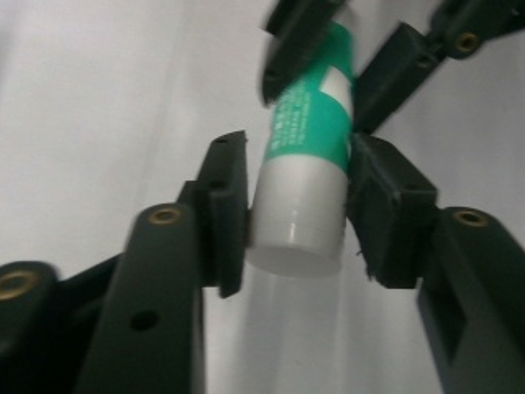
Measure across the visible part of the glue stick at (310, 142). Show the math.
Real span: about 1.8 cm
Opposite edges: (271, 138), (346, 146)
Span in the image = sqrt((346 - 271)^2 + (146 - 138)^2) = 75 px
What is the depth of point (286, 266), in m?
0.083
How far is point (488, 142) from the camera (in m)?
0.170
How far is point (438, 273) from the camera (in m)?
0.065
